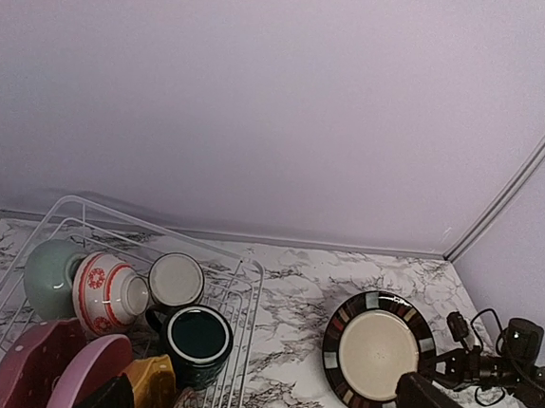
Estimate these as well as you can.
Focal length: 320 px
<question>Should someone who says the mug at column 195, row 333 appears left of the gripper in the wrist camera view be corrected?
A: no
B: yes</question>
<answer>A: no</answer>
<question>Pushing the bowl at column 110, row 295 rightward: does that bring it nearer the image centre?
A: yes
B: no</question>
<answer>A: yes</answer>
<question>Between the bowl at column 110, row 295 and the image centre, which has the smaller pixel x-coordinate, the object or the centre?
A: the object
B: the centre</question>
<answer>A: the object</answer>
